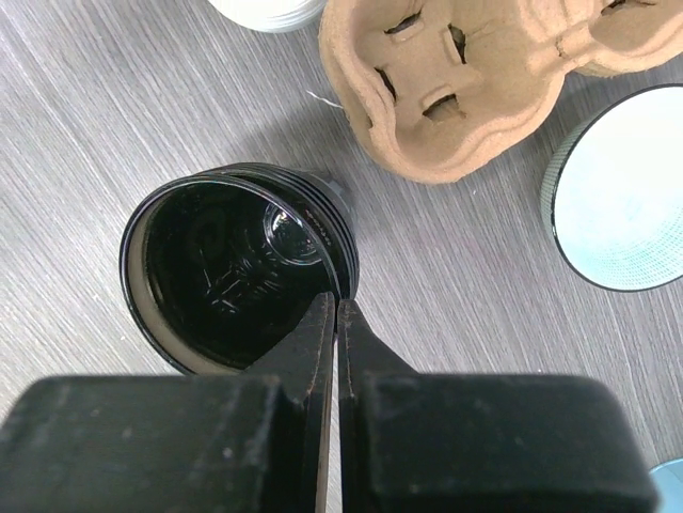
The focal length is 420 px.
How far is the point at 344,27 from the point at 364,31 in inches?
1.33

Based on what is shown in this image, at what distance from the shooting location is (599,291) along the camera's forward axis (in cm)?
30.7

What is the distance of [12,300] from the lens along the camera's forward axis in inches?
11.09

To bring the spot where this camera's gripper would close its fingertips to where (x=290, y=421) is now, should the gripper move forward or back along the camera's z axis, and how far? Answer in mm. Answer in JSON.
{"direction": "back", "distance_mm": 103}

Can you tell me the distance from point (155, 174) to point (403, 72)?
0.535ft

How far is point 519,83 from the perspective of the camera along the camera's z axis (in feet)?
0.689

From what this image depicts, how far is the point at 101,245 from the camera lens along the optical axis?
0.274 m

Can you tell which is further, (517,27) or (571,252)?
(571,252)

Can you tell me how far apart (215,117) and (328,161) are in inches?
2.91

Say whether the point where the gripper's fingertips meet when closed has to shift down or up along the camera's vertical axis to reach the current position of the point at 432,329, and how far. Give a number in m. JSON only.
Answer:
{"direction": "down", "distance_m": 0.036}

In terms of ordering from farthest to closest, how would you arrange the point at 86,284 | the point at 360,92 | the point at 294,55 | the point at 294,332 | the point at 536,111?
the point at 86,284 > the point at 294,55 > the point at 536,111 > the point at 360,92 > the point at 294,332

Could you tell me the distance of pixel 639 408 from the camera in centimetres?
34.4

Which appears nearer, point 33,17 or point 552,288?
point 33,17

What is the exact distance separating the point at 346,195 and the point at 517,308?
6.01 inches

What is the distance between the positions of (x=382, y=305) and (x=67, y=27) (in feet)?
0.837

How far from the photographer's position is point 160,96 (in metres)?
0.248

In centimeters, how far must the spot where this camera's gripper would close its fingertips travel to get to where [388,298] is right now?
15.4

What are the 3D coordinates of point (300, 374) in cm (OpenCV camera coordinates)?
(-0.8, 2.2, 7.9)

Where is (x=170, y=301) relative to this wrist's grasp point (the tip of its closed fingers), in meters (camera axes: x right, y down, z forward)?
(-0.071, 0.002, 0.029)

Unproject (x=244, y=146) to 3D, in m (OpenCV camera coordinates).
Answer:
(-0.061, -0.068, 0.260)

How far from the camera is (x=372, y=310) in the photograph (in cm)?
30.1

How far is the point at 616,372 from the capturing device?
332 millimetres

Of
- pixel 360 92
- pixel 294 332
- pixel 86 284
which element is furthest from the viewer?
pixel 86 284

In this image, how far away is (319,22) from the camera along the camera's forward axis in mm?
241

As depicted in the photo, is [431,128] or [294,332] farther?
[431,128]

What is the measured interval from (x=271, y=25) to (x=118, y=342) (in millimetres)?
234

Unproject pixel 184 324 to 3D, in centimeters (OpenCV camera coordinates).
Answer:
(-6.9, 3.0, 18.0)
